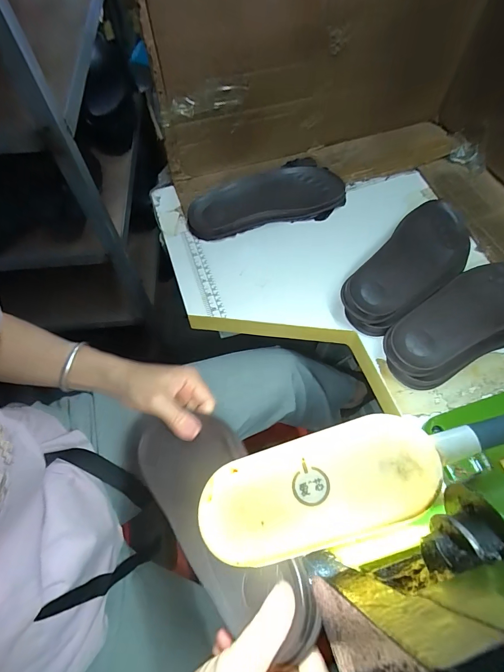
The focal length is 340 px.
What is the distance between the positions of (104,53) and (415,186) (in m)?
0.771

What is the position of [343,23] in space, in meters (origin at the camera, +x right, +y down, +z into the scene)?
(0.118, -0.404, 0.468)

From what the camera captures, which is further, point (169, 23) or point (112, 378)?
point (169, 23)

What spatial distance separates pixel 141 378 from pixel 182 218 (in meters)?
0.293

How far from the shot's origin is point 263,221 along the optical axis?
20.85 inches

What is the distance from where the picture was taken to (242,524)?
4.33 inches

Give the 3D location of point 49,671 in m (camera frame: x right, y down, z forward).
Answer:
(-0.202, 0.335, 0.323)

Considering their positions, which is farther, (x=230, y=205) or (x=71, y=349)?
(x=230, y=205)

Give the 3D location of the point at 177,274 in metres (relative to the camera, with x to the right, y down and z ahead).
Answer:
(-0.109, -0.087, 0.501)

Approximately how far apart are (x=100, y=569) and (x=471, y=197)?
0.739 metres

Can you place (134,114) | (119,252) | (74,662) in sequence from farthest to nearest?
(134,114) → (119,252) → (74,662)

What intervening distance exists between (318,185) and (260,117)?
5.25 inches

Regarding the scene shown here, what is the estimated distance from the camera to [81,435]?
0.444 m

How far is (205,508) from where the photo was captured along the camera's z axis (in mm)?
117

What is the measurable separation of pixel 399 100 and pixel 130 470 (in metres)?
0.743

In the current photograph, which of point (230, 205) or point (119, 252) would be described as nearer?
point (230, 205)

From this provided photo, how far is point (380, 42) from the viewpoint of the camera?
0.535 meters

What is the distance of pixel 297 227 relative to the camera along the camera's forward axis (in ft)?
1.788

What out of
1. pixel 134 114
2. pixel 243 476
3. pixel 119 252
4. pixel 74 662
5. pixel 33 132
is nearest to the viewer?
pixel 243 476

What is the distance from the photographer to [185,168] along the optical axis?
1.864 feet

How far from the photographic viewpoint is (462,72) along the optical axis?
0.589m

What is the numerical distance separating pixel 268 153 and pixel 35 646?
700mm

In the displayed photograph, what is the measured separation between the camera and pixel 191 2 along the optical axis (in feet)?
1.521
